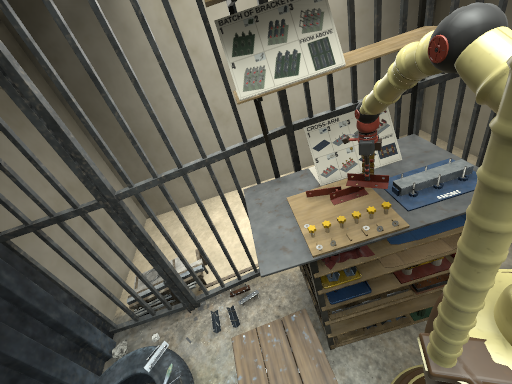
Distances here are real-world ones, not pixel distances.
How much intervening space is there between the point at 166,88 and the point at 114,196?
4.688 feet

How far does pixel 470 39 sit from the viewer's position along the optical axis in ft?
1.34

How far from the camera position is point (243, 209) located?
2667 mm

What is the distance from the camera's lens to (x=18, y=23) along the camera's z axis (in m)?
0.85

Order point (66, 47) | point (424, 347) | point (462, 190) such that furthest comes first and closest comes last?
1. point (66, 47)
2. point (462, 190)
3. point (424, 347)

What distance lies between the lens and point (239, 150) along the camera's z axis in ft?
4.33

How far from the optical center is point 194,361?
61.74 inches

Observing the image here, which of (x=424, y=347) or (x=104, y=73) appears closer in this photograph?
(x=424, y=347)

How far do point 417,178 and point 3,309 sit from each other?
6.742ft

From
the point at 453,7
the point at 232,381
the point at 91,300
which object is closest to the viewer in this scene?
the point at 453,7

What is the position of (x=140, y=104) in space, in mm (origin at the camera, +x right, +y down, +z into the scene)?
(-1090, -826, 2319)

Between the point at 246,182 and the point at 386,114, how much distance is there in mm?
1947

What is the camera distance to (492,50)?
385 mm

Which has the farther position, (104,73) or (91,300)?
(104,73)

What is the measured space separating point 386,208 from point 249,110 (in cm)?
188.9

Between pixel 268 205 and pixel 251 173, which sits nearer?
pixel 268 205

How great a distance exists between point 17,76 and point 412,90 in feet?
5.63

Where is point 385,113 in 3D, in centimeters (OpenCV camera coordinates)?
(63.2, -38.3, 119.8)

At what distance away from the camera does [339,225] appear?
38.81 inches

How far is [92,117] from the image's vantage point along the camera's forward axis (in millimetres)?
2317

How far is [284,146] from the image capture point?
2.79 meters

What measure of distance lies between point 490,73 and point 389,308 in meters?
1.28

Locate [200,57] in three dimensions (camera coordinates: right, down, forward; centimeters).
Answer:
(-49.3, -119.6, 218.3)
